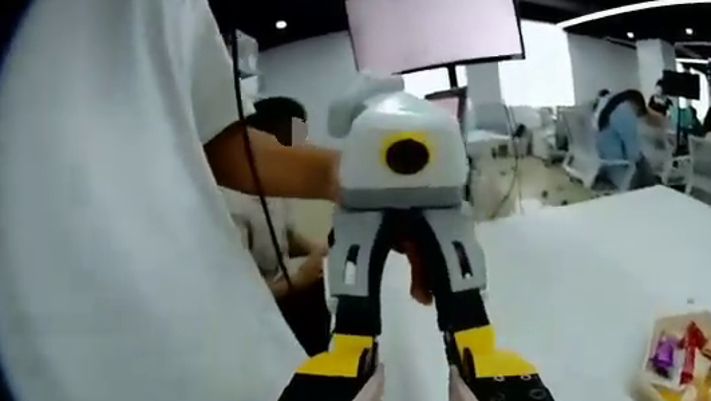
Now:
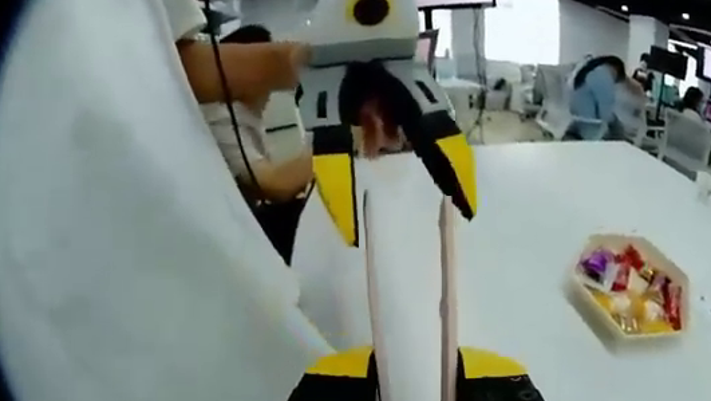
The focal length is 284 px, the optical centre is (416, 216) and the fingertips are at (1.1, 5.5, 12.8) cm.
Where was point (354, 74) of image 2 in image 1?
[390, 223]
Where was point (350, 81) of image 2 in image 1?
[385, 231]
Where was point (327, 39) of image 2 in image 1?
[360, 183]
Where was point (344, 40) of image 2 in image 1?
[380, 186]
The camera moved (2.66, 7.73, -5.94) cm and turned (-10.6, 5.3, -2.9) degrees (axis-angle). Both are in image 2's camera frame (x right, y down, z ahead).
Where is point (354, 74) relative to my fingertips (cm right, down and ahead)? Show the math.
Match in image 1: (390, 223)
Lens distortion: too large to triangulate
Estimated depth ≈ 17.7 cm
Right of the camera ≈ -4.4 cm
Down from the camera ≈ -9.9 cm
Offset = (right, down, depth) - fingertips = (-4.4, -9.9, 17.7) - (1.1, 5.5, 12.8) = (-5.5, -15.4, 4.9) cm
Is that point where the fingertips would close? no
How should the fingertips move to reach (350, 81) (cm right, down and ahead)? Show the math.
Match in image 1: (385, 231)
Lens distortion: too large to triangulate
Estimated depth ≈ 17.6 cm
Right of the camera ≈ -4.6 cm
Down from the camera ≈ -9.3 cm
Offset = (right, down, depth) - fingertips = (-4.6, -9.3, 17.6) - (1.1, 5.5, 12.8) = (-5.7, -14.8, 4.8) cm
Is that point where the fingertips would close? no
